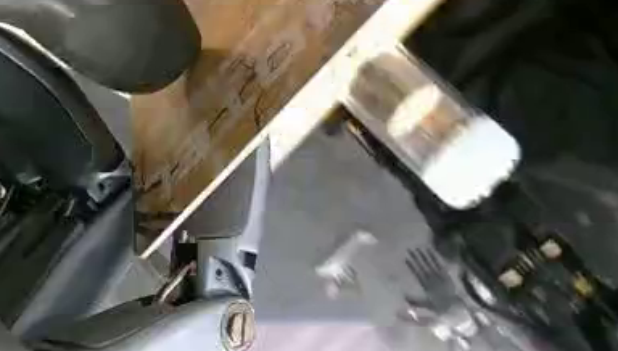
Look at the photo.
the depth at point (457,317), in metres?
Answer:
It's about 1.943 m away.
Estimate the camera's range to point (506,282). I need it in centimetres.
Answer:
About 201.3 cm from the camera.
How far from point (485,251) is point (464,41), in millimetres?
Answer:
About 1284 mm apart.
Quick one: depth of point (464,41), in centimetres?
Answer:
Roughly 84.4 cm from the viewpoint.
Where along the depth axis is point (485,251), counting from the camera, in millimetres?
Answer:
The camera is 2038 mm from point (485,251).
